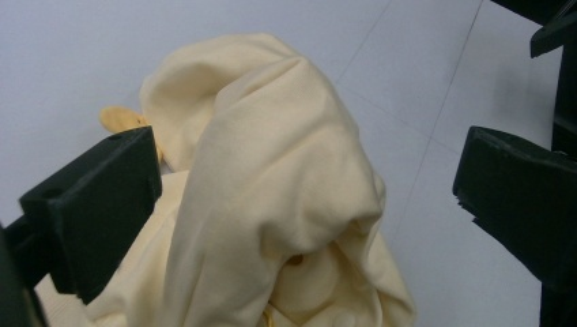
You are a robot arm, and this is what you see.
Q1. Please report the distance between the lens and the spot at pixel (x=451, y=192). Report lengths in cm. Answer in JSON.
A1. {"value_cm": 22.7}

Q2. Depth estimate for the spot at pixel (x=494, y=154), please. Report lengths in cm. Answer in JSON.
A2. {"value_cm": 7.4}

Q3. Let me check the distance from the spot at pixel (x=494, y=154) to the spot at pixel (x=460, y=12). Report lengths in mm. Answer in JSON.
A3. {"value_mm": 346}

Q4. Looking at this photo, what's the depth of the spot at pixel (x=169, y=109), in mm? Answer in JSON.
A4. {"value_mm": 186}

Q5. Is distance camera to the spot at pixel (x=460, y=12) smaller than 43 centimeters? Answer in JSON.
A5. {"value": true}

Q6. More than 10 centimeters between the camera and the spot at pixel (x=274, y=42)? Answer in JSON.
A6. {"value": true}

